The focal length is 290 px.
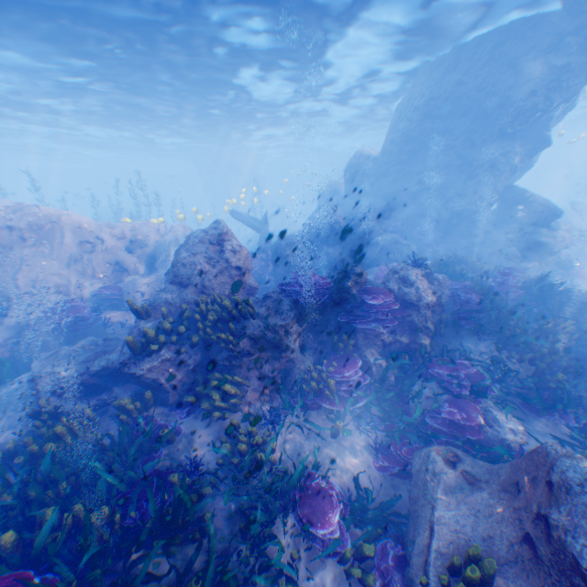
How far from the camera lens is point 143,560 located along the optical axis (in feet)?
13.3

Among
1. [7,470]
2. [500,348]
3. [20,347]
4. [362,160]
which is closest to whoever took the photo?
[7,470]

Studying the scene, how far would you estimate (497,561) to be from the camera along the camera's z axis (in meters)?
3.87

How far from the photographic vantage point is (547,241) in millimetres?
16109

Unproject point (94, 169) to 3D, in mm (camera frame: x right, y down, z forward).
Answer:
(-46641, -29191, 68938)

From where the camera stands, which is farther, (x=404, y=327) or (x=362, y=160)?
(x=362, y=160)

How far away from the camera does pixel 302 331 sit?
777 centimetres

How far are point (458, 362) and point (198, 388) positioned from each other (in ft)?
20.9

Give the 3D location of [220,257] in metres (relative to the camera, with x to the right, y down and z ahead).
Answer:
(-2.09, -1.04, 8.40)

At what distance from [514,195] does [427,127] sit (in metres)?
6.54

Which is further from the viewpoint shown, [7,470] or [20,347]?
[20,347]

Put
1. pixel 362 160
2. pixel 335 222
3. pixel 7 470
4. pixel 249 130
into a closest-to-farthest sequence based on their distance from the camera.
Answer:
pixel 7 470, pixel 335 222, pixel 362 160, pixel 249 130

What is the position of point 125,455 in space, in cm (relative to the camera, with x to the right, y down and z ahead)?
(-348, 334, 606)

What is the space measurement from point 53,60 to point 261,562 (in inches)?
926

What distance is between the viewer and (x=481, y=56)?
15.1m

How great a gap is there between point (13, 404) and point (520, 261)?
22141 millimetres

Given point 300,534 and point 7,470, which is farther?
point 7,470

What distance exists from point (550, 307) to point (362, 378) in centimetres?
734

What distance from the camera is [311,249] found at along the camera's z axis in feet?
58.5

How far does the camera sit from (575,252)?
76.9 feet

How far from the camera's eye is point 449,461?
5.17 metres

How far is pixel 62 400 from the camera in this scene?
6883mm

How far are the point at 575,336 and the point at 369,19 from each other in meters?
15.0
